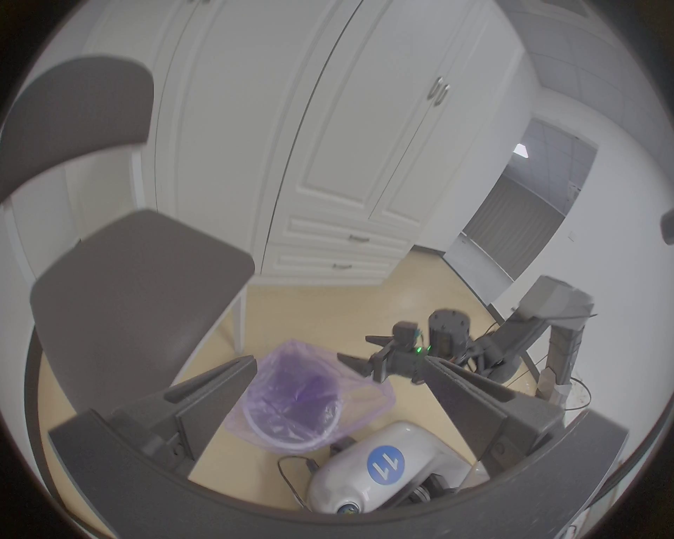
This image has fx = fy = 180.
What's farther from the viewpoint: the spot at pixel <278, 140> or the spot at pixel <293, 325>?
The spot at pixel <293, 325> is the farther one.
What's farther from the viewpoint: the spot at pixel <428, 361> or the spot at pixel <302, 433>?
The spot at pixel <302, 433> is the farther one.
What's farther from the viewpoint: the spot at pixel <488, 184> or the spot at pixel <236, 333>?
The spot at pixel <488, 184> is the farther one.
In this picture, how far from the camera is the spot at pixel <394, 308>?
111.8 centimetres.
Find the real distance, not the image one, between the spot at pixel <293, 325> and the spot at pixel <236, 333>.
roughly 29.7 centimetres
